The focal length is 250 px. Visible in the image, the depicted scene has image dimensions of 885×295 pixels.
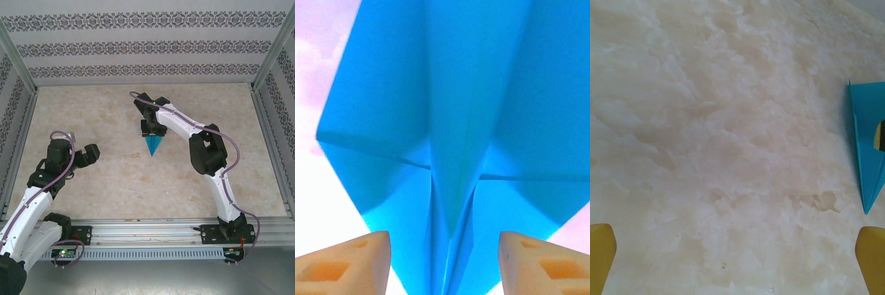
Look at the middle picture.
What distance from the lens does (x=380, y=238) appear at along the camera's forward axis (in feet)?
0.272

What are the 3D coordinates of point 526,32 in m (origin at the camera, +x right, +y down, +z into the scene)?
(0.031, -0.043, 0.094)

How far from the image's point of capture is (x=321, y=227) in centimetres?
13.4

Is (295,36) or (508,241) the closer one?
(508,241)

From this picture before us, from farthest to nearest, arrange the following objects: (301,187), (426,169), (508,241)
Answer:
1. (301,187)
2. (426,169)
3. (508,241)

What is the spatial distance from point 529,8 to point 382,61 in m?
0.057

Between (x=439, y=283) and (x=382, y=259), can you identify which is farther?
(x=439, y=283)

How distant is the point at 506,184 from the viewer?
9.9cm

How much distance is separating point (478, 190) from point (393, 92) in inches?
1.95

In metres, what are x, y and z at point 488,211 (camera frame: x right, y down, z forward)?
(0.018, 0.026, 0.102)

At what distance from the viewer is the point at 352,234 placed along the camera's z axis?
0.443ft

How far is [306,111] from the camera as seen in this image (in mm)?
120

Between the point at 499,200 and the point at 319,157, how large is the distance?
0.089 m

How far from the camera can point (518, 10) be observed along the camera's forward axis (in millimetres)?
91

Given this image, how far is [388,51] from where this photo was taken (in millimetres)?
92

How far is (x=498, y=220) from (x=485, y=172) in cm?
2.2

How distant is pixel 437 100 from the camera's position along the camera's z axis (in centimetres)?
9.7

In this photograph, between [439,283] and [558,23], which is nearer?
[558,23]

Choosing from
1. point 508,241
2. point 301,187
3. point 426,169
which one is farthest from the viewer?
point 301,187

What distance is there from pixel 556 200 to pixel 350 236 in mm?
104

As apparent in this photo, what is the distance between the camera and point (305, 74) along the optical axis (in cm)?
11.6

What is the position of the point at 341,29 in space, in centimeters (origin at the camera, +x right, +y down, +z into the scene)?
(-4.5, -5.2, 11.2)

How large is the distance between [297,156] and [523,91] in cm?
11.0
